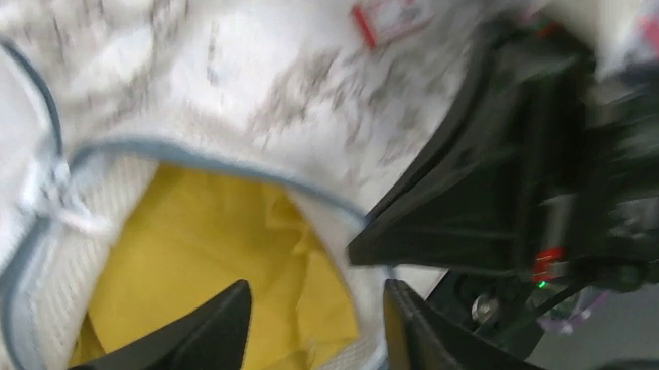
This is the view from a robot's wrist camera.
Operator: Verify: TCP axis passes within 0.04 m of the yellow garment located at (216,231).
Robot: No.
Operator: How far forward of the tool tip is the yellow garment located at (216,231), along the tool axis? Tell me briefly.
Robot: Close to 0.067 m.
